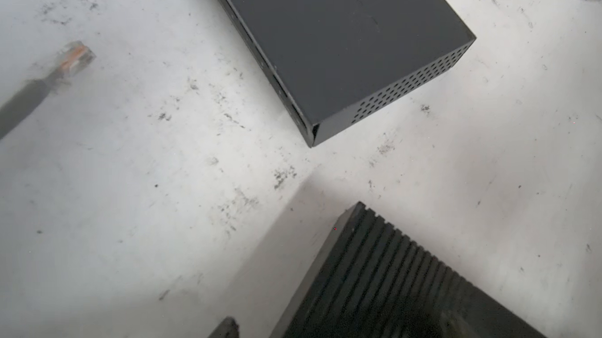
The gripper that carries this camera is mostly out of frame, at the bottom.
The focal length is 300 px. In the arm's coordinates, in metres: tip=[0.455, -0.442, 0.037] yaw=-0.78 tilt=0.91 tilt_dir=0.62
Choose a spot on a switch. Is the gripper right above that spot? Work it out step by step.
Switch: at (374, 290)
Where the gripper would land: (335, 332)
Gap right in the picture ~ 0.011 m
Gap up in the picture ~ 0.011 m
Picture right, in the arm's axes = (cos(yaw), sin(yaw)) = (cos(-0.78), sin(-0.78)) = (0.711, -0.703)
Picture up, in the arm's axes = (-sin(yaw), cos(yaw)) = (0.703, 0.711)
Move = gap right * picture right + gap up * picture up = 0.011 * (0.711, -0.703) + 0.011 * (0.703, 0.711) = (0.016, 0.000) m
Goal = tip + move = (0.455, -0.442) + (0.016, 0.000) = (0.471, -0.442) m
Length of the move = sqrt(0.016**2 + 0.000**2) = 0.016 m
Lined up (within 0.02 m)? 0.016 < 0.02, so yes
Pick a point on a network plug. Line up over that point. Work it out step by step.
Network plug: at (74, 57)
Where the gripper would land: (335, 332)
Gap right in the picture ~ -0.104 m
Gap up in the picture ~ 0.092 m
Picture right, in the arm's axes = (cos(yaw), sin(yaw)) = (cos(-0.78), sin(-0.78)) = (0.711, -0.703)
Picture up, in the arm's axes = (-sin(yaw), cos(yaw)) = (0.703, 0.711)
Move = gap right * picture right + gap up * picture up = -0.104 * (0.711, -0.703) + 0.092 * (0.703, 0.711) = (-0.009, 0.139) m
Goal = tip + move = (0.455, -0.442) + (-0.009, 0.139) = (0.446, -0.303) m
Length of the move = sqrt((-0.009)**2 + 0.139**2) = 0.139 m
Already lined up (within 0.02 m)? 0.139 >= 0.02, so no
